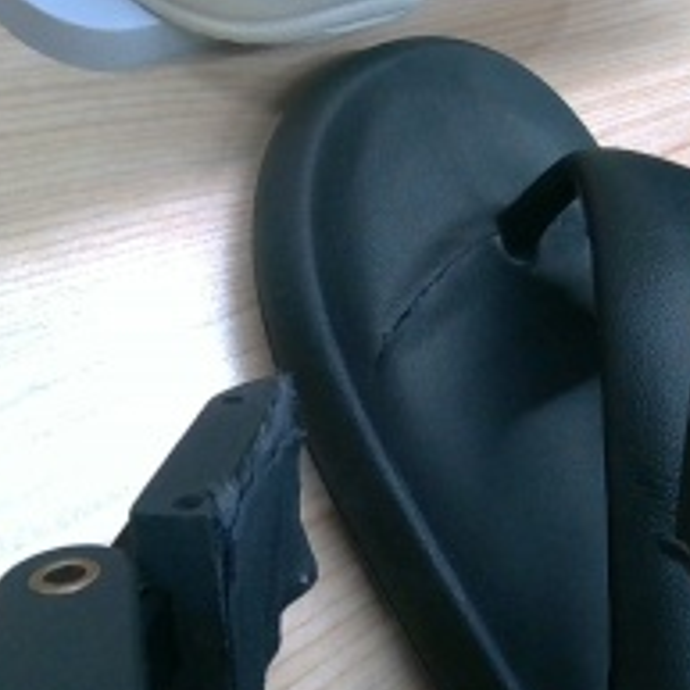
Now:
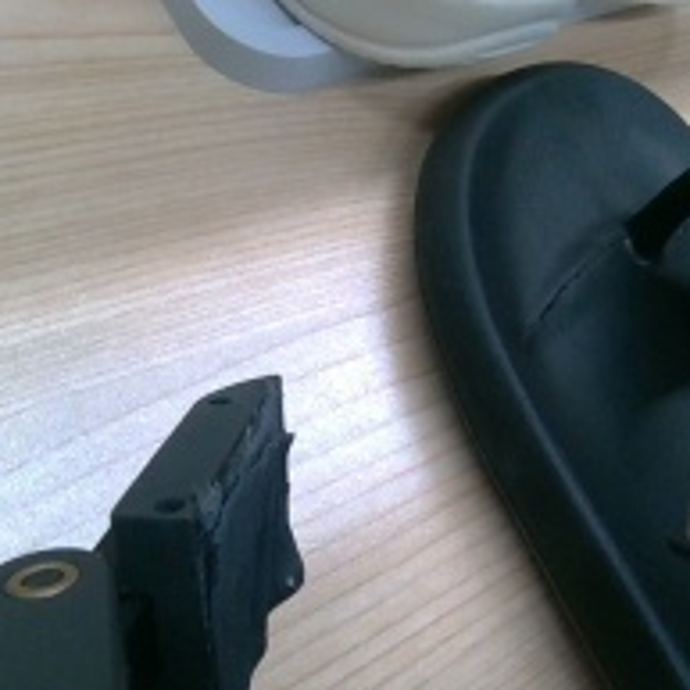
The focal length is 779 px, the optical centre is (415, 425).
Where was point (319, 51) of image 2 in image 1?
[145, 24]
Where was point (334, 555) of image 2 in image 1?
hidden
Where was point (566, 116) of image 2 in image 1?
[432, 98]
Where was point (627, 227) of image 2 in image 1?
[498, 221]
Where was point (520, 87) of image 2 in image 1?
[379, 66]
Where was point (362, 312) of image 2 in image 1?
[198, 323]
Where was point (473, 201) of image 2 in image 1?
[318, 198]
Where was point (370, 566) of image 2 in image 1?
hidden
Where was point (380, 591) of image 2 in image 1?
hidden
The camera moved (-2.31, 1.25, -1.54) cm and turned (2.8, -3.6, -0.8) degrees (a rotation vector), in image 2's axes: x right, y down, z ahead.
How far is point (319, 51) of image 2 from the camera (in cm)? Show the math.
Same point in image 1: (145, 24)
Lens distortion: small
Without the rotation = (145, 24) rotated by (-2.8, 3.6, 0.8) degrees = (209, 75)
Shift in x = 209 - 319 = -110 px
Pixels from centre = 209 - 415 = -206 px
Depth = (focal length * move right - pixels from centre * move ahead) / shift = (779 * (-2.31) - (-206) * (-1.54)) / (-110) = (-1799.49 - 317.24) / (-110) = -2116.73 / (-110) = 19.2 cm
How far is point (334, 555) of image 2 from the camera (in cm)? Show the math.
Same point in image 1: hidden, so can't triangulate
Depth by eye: about 16.2 cm
